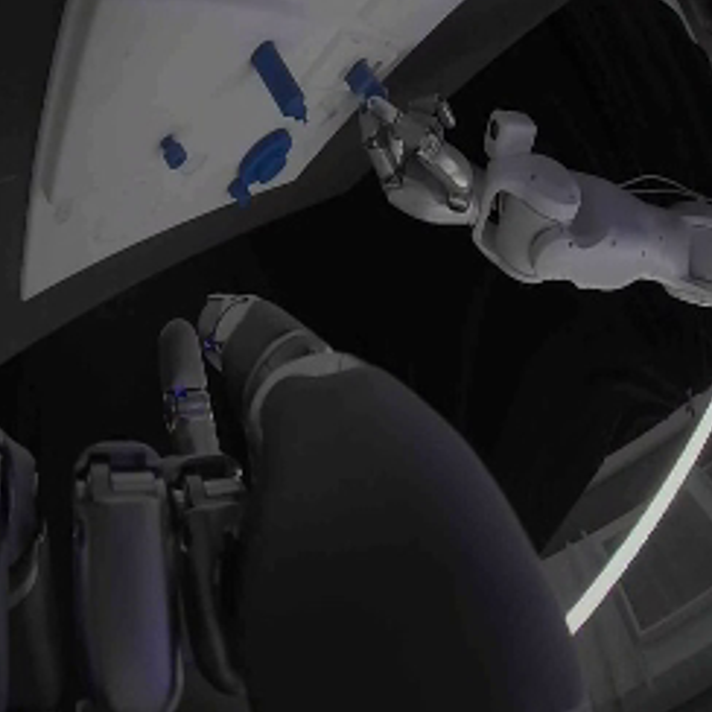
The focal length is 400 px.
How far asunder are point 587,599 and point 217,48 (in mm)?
1926

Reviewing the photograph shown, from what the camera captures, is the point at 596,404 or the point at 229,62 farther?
the point at 596,404

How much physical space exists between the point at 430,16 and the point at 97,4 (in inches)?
12.68

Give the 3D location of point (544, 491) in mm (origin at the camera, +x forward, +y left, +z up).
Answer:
(1153, -604, -321)

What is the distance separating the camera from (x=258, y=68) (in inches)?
8.14

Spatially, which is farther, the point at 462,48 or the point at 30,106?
the point at 462,48

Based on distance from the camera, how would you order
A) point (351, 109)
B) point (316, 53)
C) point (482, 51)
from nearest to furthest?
point (316, 53), point (351, 109), point (482, 51)

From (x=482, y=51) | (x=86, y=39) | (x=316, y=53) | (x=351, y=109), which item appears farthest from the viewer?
(x=482, y=51)

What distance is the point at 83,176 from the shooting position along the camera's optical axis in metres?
0.173

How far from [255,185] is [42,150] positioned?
1.040 feet

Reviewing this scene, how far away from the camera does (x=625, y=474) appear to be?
2.558 m

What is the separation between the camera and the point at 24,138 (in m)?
0.142

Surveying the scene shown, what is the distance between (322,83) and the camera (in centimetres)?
31.8

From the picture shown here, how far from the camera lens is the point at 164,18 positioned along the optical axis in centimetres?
13.9

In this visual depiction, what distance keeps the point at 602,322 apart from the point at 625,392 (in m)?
0.270

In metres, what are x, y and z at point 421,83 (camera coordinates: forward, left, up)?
(0.538, -0.106, 0.320)

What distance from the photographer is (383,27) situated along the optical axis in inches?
11.91

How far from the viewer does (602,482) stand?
258.1cm

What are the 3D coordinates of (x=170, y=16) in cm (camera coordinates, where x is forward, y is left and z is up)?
(14.0, 7.5, 12.6)

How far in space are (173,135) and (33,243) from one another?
108mm

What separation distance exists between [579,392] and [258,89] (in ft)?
3.781

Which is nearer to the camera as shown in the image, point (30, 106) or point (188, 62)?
point (30, 106)

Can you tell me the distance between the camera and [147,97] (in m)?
0.169
